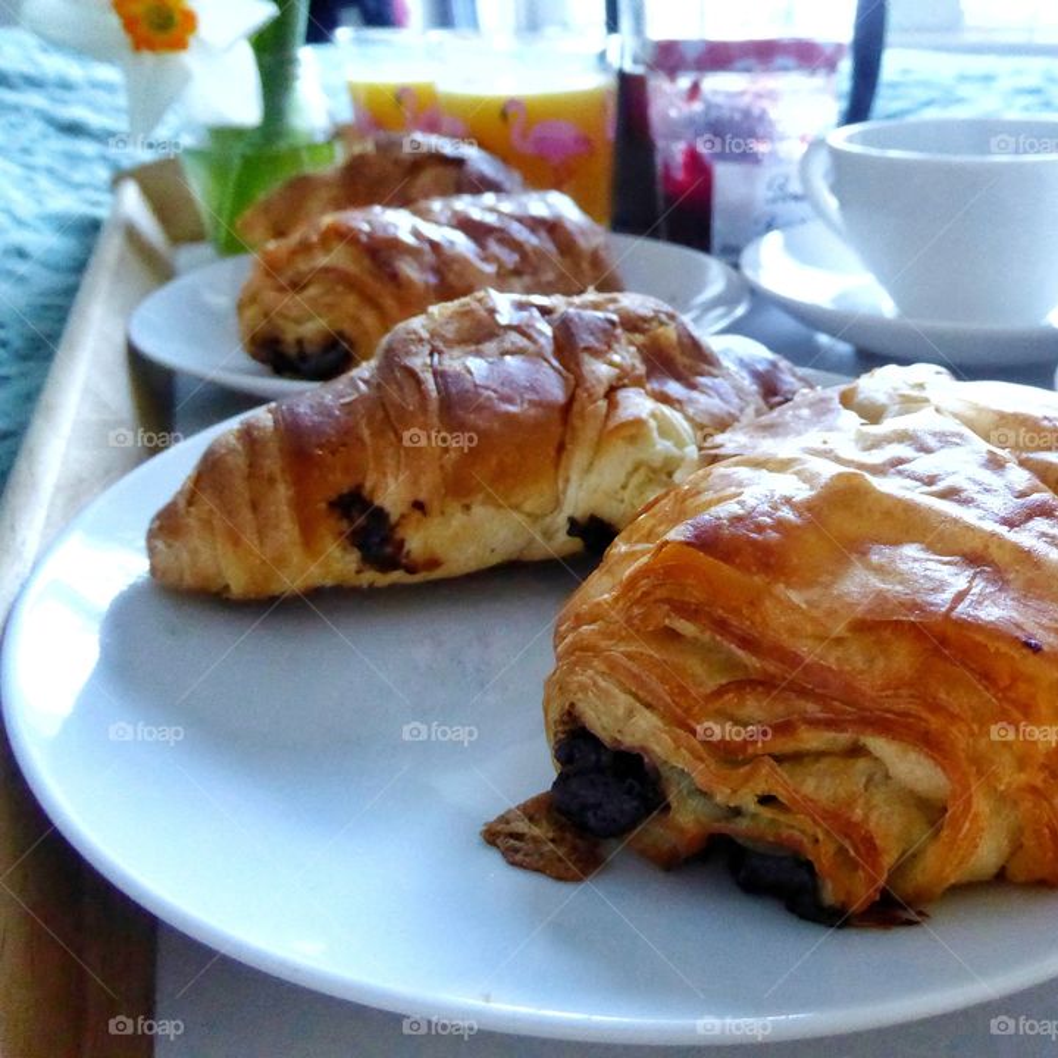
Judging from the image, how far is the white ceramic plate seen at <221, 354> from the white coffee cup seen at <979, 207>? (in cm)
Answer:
20.5 cm
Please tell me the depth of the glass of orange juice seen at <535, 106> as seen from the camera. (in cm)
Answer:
58.8 cm
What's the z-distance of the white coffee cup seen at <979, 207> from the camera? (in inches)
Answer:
18.8 in
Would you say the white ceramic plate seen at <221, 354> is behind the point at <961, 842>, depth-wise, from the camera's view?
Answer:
yes
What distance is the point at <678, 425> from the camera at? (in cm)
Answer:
40.8 cm
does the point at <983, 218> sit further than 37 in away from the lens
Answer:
no
